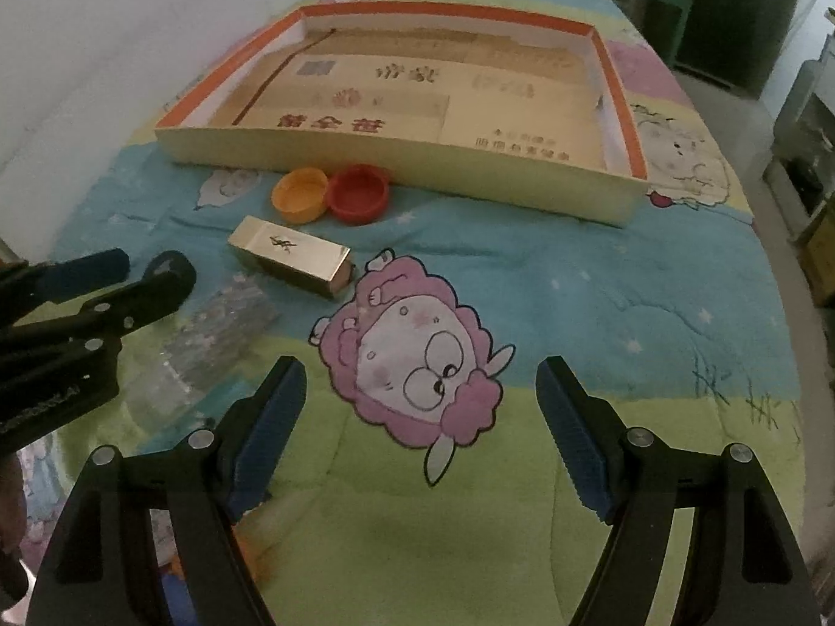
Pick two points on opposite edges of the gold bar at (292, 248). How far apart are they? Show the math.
True span ≈ 2.2 cm
Endpoints: (282, 280), (299, 231)
Span in pixels = √((299 - 282)² + (280 - 231)²) = 52 px
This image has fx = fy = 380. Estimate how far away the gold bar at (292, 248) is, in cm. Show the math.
Distance from the camera = focal length · true span / span in pixels = 380 · 2.2 / 52 = 16.1 cm
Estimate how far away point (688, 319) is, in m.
0.144
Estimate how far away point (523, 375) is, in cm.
13.6
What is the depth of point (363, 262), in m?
0.167
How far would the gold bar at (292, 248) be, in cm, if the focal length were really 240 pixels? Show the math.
Distance from the camera = focal length · true span / span in pixels = 240 · 2.2 / 52 = 10.2 cm
